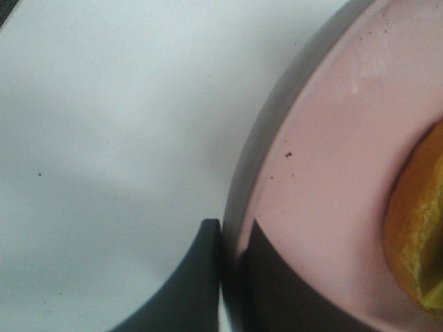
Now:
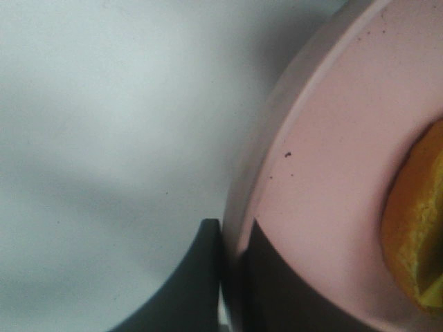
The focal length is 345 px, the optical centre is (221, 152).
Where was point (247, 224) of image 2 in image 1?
moved
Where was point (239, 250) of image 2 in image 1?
on the gripper
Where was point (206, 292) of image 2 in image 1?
on the gripper
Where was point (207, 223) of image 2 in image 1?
on the gripper
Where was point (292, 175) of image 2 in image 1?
moved
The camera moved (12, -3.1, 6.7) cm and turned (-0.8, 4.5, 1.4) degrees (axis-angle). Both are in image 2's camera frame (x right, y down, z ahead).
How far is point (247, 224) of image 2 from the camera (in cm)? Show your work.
Same point in image 1: it moved, so can't triangulate
Depth by eye: about 9.1 cm
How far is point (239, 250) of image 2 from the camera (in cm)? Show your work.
Same point in image 1: it moves with the camera, so can't triangulate
Depth by eye: about 9.2 cm
